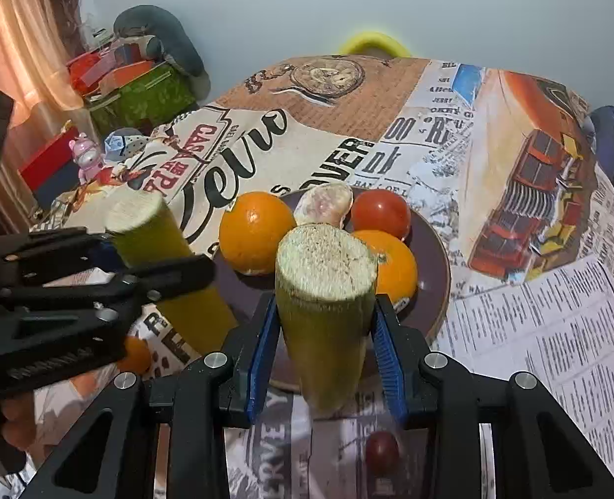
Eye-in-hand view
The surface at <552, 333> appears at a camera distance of 16.9 centimeters.
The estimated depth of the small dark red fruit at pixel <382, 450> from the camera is 14.7 centimeters.
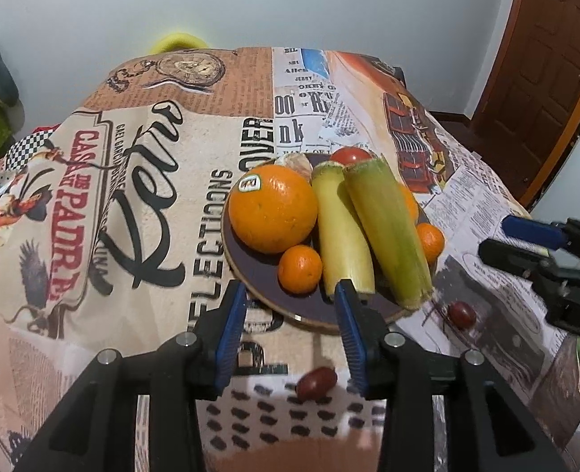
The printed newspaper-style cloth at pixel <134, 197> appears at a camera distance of 23.5 centimeters.
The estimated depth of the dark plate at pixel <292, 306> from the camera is 18.5 centimeters.
